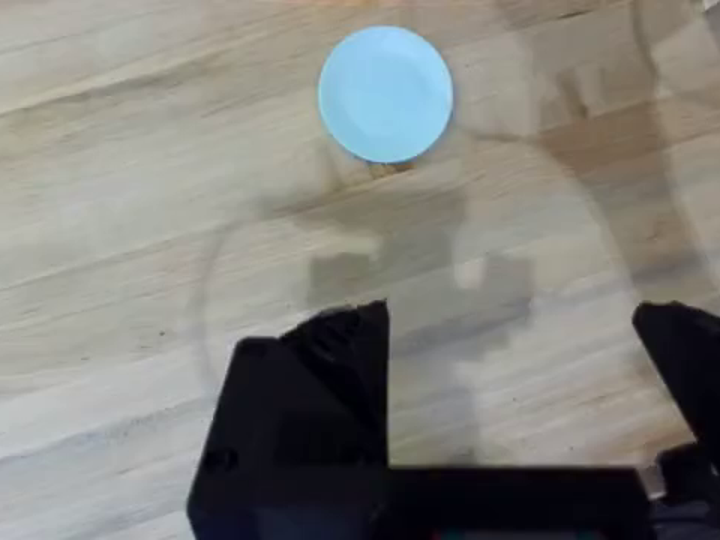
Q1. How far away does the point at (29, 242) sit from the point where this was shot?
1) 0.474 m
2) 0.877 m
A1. 1)

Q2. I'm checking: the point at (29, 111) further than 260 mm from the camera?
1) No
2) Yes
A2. 2)

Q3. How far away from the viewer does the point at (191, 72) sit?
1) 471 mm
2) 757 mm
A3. 1)

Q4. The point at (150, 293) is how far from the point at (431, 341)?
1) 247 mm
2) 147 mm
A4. 1)

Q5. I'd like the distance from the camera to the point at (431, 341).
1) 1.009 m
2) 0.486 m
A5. 2)

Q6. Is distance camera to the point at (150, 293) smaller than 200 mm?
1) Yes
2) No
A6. 2)

